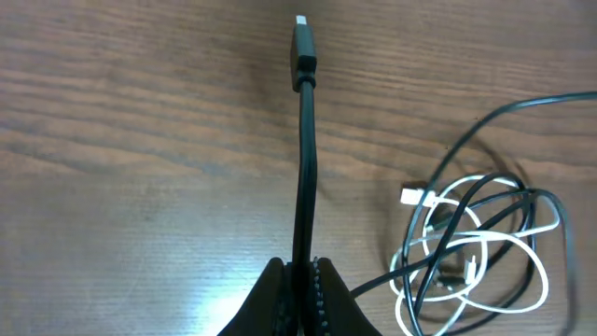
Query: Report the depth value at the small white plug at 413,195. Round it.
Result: Roughly 27 centimeters.
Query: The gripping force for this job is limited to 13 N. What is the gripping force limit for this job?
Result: 13 N
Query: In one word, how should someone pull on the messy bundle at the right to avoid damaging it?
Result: Gently
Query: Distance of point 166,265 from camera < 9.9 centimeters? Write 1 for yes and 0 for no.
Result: 0
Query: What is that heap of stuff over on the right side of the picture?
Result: It is a loose tangle of black and white cables.
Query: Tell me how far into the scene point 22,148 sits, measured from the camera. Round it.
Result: Roughly 21 centimeters.
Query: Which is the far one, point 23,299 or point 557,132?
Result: Point 557,132.
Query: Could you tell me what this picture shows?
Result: A dark gripper at the bottom edge is over a brown wood-grain surface, with a black cable stretching upward and a tangle of black and white cables on the right.
